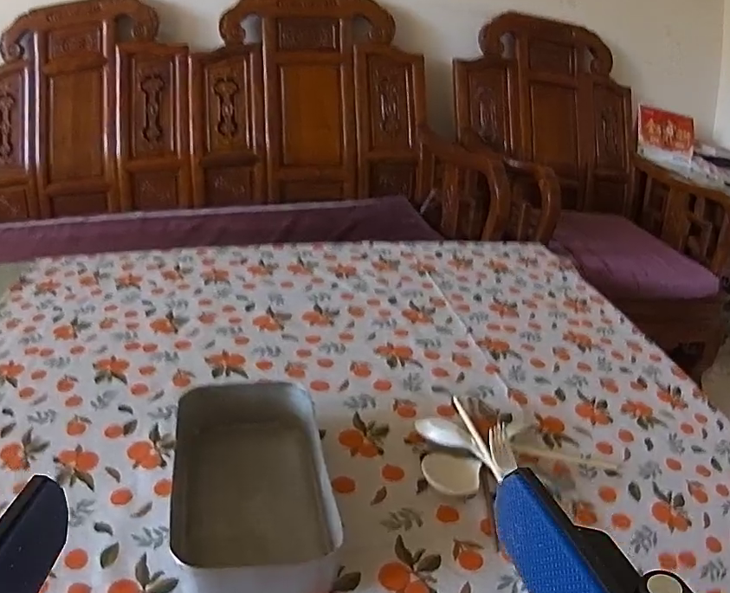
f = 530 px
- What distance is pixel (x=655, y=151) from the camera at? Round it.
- 1.7 metres.
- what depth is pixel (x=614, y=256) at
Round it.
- 1.3 metres.
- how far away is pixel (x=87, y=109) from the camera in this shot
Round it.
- 1.4 metres.
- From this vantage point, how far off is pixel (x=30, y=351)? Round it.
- 0.6 metres.
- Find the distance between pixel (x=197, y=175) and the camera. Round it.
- 1.5 metres.
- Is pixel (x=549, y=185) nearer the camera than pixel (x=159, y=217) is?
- Yes.
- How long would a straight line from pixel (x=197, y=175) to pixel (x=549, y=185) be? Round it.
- 1.0 metres.
